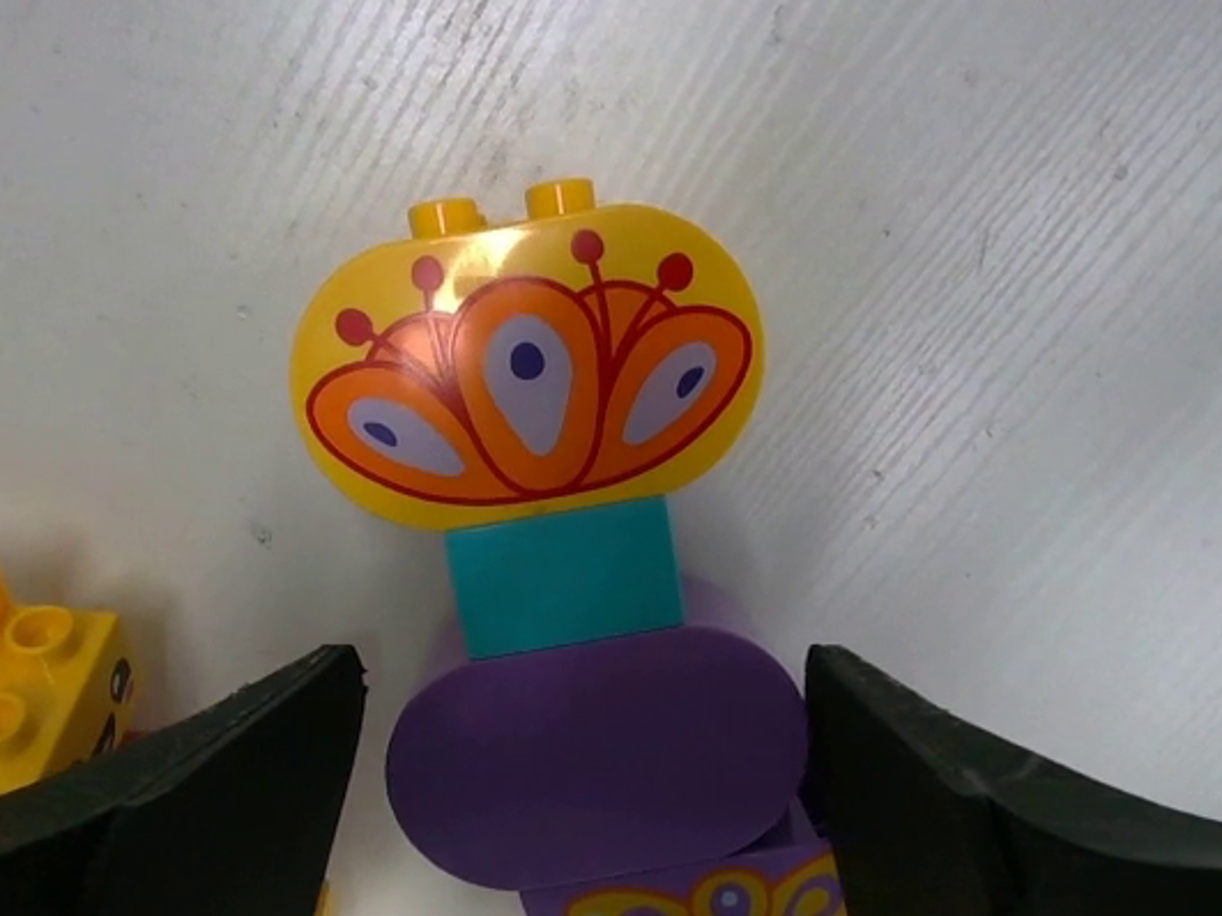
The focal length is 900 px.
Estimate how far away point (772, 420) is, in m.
0.155
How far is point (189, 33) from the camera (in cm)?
12.9
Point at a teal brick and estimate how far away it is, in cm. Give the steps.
Location: (546, 581)
Edges: (456, 596), (674, 559)
Apparent size = √((674 − 456)² + (596 − 559)²) = 221 px
Real size ≈ 3.0 cm
Distance from the camera = focal length × real size / apparent size = 900 × 3.0 / 221 = 12.2 cm
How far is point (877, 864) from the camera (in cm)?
10.7
